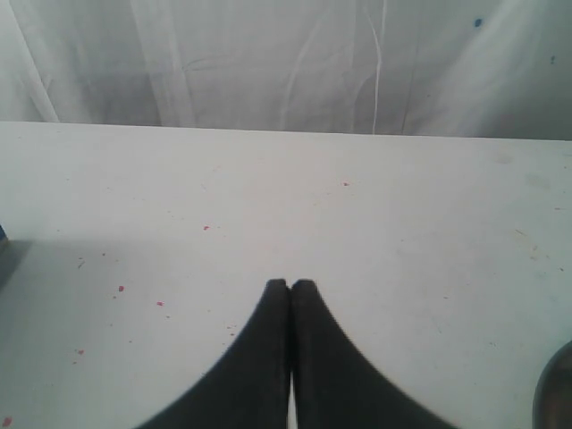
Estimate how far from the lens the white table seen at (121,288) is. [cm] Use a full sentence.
The distance from the camera to the white table seen at (121,288) comes out to 43.1cm.

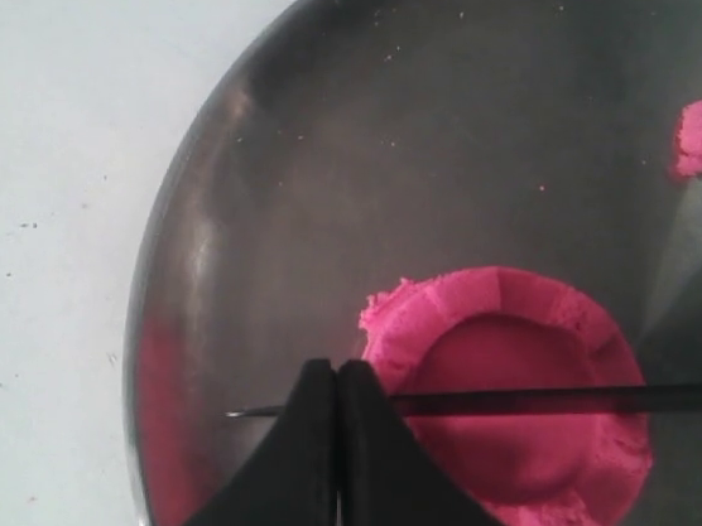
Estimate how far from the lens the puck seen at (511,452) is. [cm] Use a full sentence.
The distance from the camera to the puck seen at (511,452) comes out to 12.6cm.

